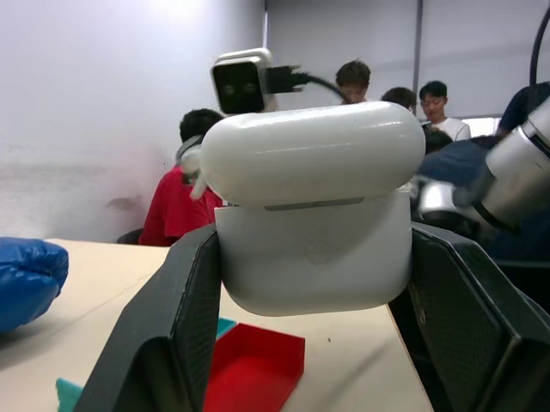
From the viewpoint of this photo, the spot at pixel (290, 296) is 87 mm away.
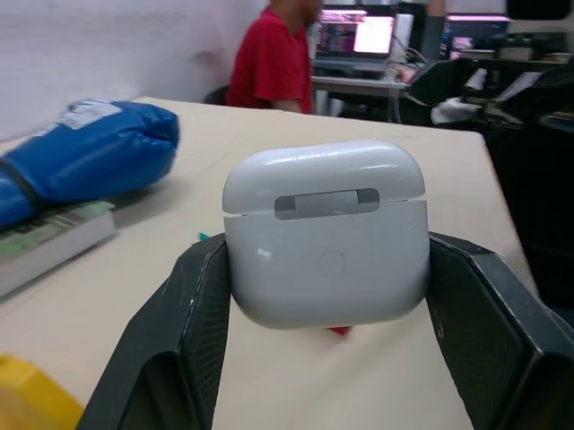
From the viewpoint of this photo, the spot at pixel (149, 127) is 409 mm away.
